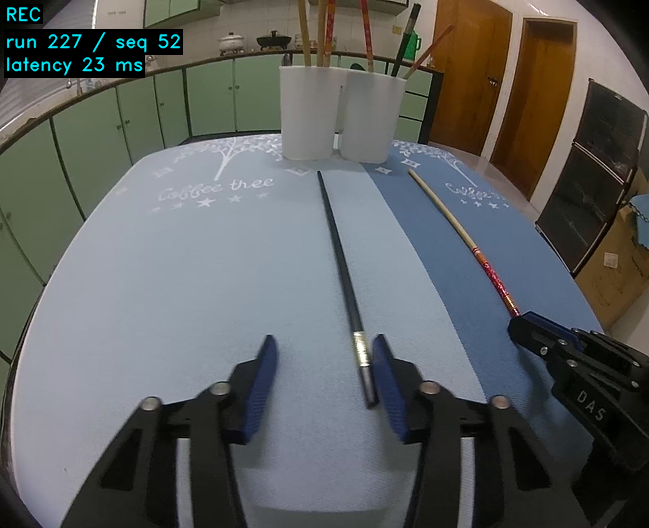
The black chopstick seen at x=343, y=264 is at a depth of 167 mm.
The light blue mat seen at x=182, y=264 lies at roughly 162 mm from the camera.
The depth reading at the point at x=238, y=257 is 170 mm.
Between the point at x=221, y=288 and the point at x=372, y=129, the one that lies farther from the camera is the point at x=372, y=129.
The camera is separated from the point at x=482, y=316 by 150 mm.
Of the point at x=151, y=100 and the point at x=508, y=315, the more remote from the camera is the point at x=151, y=100.
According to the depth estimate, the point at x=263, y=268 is 165 mm from the camera.
